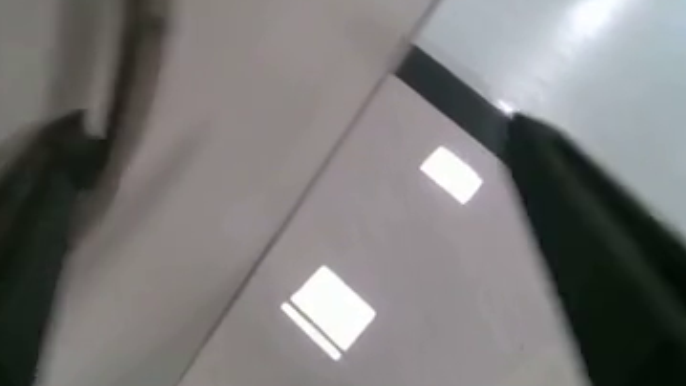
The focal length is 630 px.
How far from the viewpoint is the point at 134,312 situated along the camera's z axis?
331 mm

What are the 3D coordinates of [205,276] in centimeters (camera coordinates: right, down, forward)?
(-9.0, 5.4, 40.1)

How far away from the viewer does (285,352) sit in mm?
1046

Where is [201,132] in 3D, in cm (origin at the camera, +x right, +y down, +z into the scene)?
(-5.9, -2.5, 25.4)

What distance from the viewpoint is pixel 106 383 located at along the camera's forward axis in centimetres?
37.0

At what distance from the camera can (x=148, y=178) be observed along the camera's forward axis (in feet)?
0.78

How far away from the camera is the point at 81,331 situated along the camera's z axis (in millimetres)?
285

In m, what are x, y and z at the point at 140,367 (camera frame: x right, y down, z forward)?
(-0.138, 0.119, 0.416)

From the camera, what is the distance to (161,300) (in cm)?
35.7

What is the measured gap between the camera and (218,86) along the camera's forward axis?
0.780ft

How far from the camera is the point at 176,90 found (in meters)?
0.21

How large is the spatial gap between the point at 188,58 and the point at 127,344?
219 millimetres

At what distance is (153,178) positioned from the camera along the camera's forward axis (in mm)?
243
